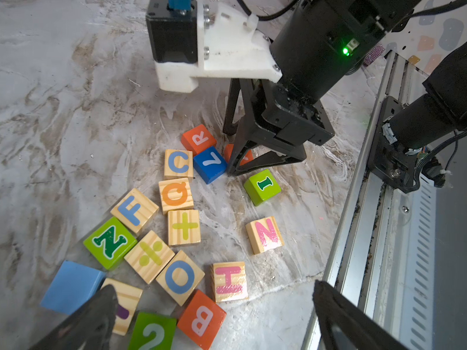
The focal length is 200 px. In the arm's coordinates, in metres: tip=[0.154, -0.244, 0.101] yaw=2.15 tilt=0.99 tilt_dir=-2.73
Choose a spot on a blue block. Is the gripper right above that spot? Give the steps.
Blue block: pixel (77, 281)
Where the gripper would land: (193, 294)
Offset right in the picture ≈ -0.087 m
Offset up in the picture ≈ 0.008 m
Picture right, in the arm's axes = (cos(yaw), sin(yaw)) = (cos(2.15), sin(2.15)) = (-0.547, 0.837)
Picture up, in the arm's axes = (-sin(yaw), cos(yaw)) = (-0.837, -0.547)
Move = offset right × picture right + offset up × picture up = -0.087 × (-0.547, 0.837) + 0.008 × (-0.837, -0.547) = (0.041, -0.077) m
Goal = tip + move = (0.154, -0.244) + (0.041, -0.077) = (0.195, -0.321) m
Length of the move = √(0.041² + (-0.077)²) = 0.087 m
Lined up (within 0.02 m)? 0.087 ≥ 0.02, so no
